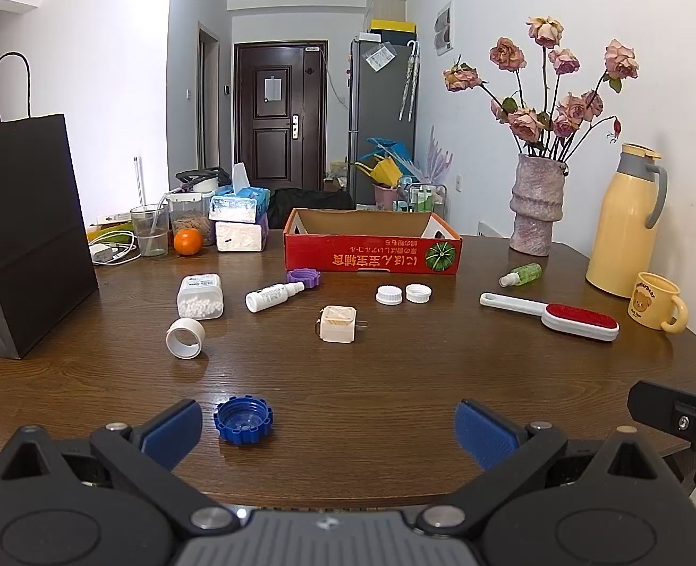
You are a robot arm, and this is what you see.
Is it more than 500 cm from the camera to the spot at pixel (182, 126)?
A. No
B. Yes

A

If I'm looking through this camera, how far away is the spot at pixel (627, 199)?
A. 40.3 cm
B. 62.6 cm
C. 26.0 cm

B

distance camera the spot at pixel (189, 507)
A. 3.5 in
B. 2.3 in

B

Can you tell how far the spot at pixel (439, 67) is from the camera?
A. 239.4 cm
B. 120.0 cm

A

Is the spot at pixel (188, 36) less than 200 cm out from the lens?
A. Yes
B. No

B

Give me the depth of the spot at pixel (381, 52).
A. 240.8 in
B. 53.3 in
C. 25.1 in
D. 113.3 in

D

